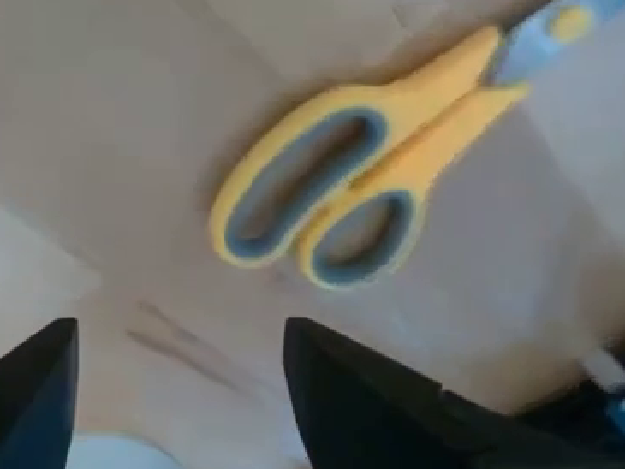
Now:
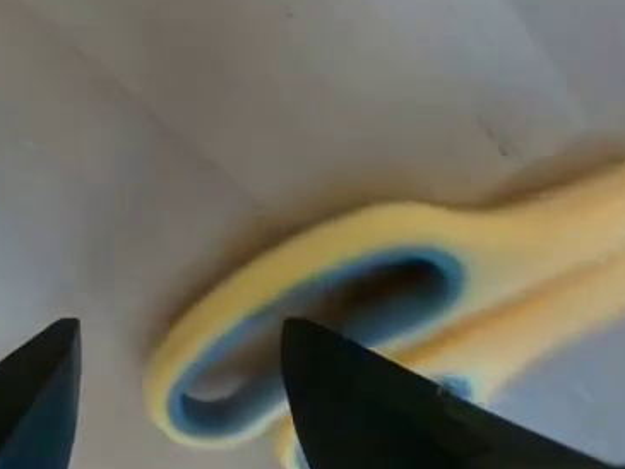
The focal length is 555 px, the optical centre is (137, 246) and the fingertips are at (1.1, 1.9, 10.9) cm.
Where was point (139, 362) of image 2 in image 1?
[202, 209]
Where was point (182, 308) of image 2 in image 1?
[229, 167]
